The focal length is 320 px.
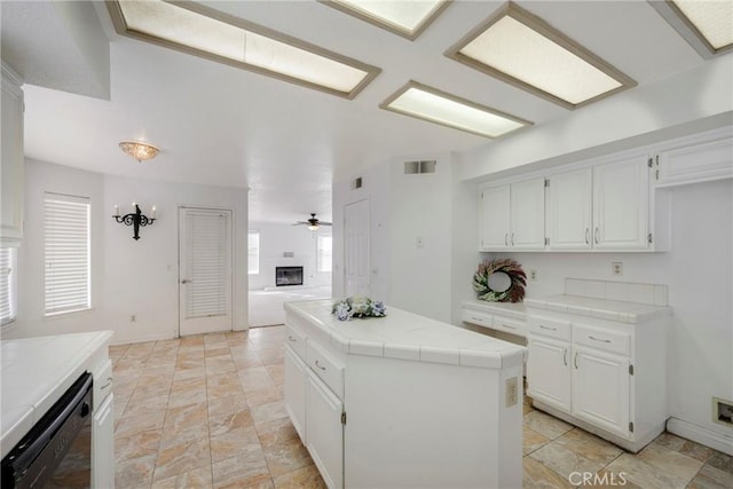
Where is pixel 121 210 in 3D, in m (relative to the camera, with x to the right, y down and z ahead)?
(-3.55, -0.50, 4.71)

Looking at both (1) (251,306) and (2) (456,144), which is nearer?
(2) (456,144)

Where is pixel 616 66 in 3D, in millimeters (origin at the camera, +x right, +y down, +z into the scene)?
(1498, -1063, 1940)

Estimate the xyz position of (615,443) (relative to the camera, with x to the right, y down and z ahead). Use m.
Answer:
(1.76, 1.41, 2.29)

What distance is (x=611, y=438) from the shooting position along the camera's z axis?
2314 mm

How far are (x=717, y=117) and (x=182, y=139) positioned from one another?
159 inches

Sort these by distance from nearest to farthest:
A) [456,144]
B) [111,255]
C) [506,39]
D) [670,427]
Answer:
[506,39], [670,427], [456,144], [111,255]

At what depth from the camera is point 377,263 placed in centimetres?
400

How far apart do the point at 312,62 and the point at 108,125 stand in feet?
6.83

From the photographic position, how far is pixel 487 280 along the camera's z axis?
3.67 metres

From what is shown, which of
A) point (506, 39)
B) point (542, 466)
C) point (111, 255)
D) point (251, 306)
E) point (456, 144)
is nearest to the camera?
point (506, 39)

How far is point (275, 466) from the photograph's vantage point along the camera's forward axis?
210cm

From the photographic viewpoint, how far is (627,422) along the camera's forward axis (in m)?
2.19

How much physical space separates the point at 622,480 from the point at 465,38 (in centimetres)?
269

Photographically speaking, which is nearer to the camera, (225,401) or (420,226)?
(225,401)

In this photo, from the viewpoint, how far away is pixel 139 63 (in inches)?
71.8

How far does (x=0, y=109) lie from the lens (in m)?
1.33

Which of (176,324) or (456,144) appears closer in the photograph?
(456,144)

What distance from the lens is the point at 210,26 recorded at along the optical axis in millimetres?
1551

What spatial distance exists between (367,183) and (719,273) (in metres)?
3.32

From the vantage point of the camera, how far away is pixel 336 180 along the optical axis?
490cm

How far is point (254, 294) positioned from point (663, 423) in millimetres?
9357

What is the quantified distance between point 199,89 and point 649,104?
2966 mm
